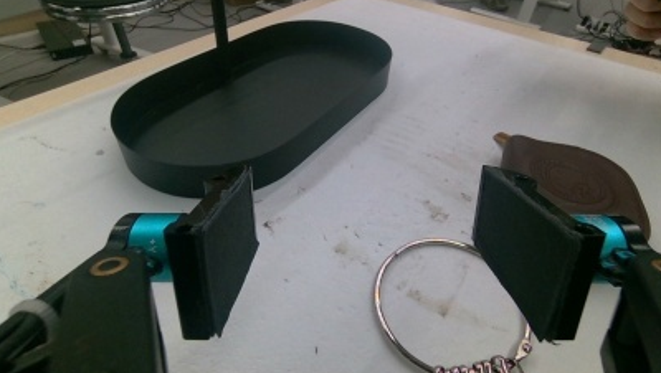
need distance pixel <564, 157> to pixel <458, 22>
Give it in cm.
Close to 37.3 cm.
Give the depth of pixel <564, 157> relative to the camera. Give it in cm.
Close to 26.1 cm.
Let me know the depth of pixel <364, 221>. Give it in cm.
That's 23.9 cm.
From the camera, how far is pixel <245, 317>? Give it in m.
I'd say 0.186 m.
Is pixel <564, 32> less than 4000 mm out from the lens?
Yes.
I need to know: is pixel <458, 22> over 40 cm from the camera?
Yes.
